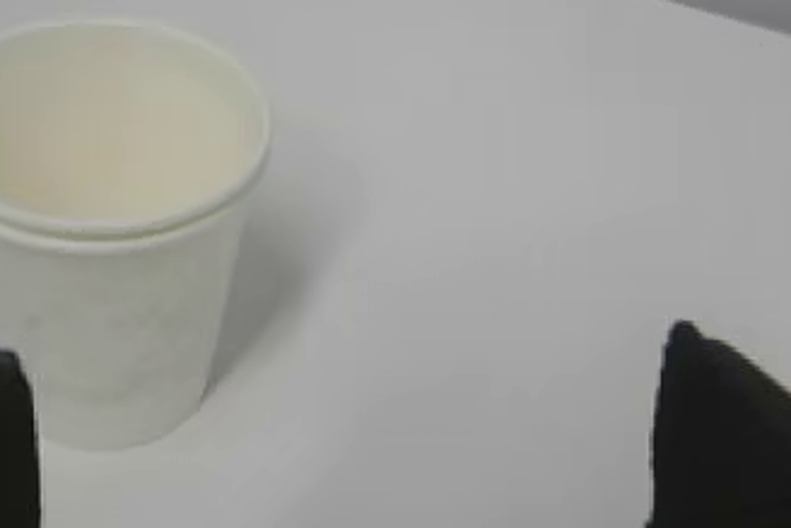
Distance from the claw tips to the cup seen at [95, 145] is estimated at 7.2 in.
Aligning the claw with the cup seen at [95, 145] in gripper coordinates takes 2.3 in to the left and 1.6 in down.
